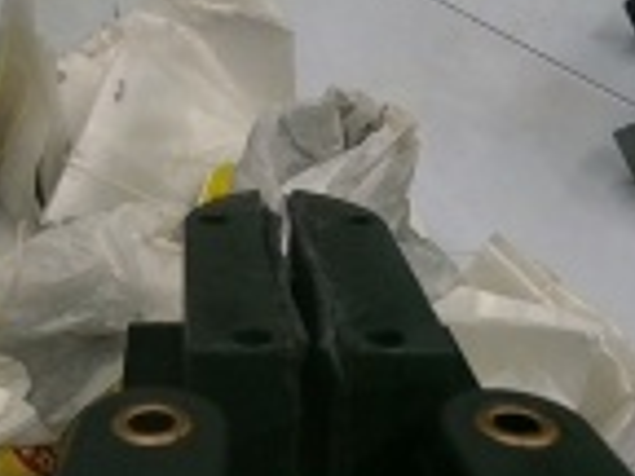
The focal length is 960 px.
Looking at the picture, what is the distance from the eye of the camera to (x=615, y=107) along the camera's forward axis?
0.618 feet

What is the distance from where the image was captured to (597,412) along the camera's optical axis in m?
0.179

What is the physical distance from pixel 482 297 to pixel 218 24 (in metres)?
0.086

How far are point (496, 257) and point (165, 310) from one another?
67 mm

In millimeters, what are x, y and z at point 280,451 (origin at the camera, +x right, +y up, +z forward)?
(-3, -18, 80)

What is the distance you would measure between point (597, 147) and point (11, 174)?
0.119 m

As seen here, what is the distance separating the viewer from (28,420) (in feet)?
0.522

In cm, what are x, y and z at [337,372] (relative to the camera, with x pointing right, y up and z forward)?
(0.1, -1.1, 7.9)

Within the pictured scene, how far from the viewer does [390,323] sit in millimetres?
84

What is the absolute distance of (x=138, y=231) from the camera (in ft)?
0.587

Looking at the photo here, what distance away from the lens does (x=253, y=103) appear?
0.724 ft

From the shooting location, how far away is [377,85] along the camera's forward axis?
215 mm

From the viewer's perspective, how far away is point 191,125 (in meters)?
0.206

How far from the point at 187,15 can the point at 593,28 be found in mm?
235

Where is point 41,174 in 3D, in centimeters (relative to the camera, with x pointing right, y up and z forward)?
(-5.7, 1.3, 19.3)

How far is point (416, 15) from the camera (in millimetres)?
198

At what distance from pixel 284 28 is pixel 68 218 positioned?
0.069 meters
